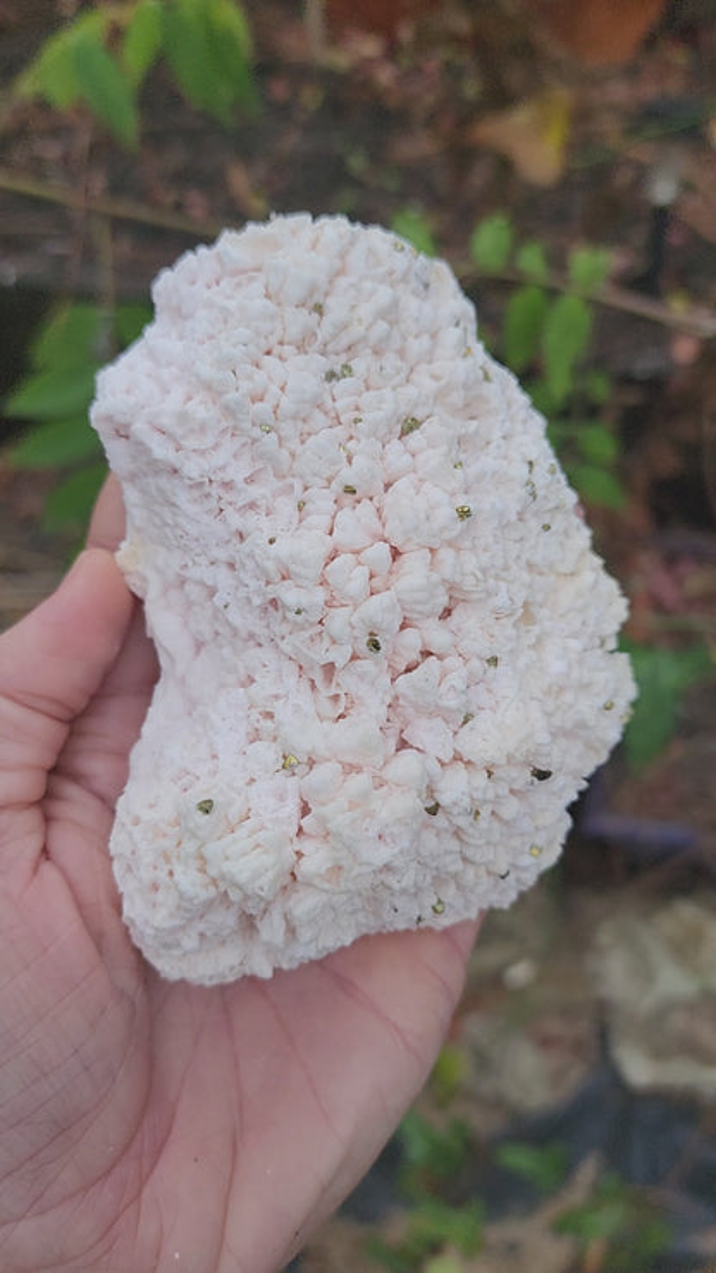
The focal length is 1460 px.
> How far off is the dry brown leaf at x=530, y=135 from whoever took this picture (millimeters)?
674
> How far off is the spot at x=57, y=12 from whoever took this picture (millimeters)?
784
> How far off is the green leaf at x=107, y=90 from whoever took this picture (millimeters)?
546
